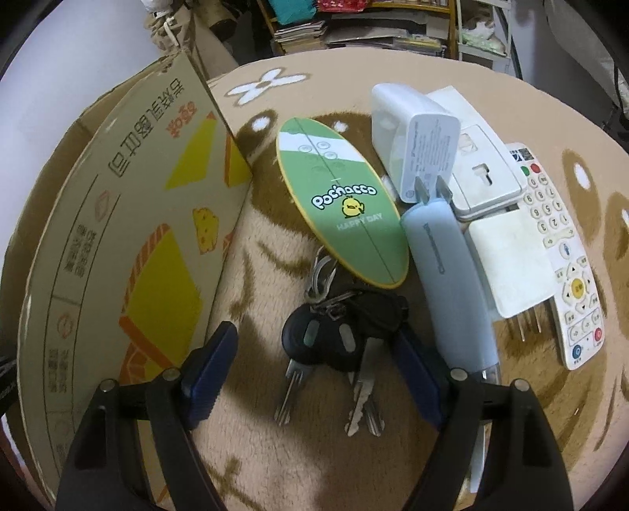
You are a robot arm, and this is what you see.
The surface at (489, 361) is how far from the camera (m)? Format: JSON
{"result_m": 0.07}

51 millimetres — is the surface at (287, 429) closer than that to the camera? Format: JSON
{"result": false}

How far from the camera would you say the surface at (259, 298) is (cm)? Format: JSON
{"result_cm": 13}

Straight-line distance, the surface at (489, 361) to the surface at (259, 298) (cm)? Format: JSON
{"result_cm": 12}

